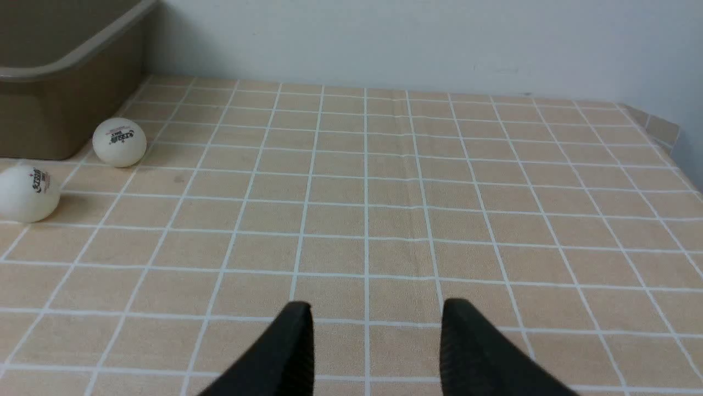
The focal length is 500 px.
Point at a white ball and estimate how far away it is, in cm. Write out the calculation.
Position in the image: (118, 136)
Edges: (119, 117), (119, 166)
Size in the image = 166 − 117 = 49 px
Real size ≈ 3.9 cm
Depth = focal length × real size ÷ size in the image = 500 × 3.9 ÷ 49 = 39.8 cm
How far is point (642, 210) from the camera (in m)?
0.415
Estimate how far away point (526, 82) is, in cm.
57.4
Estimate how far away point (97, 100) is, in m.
0.436
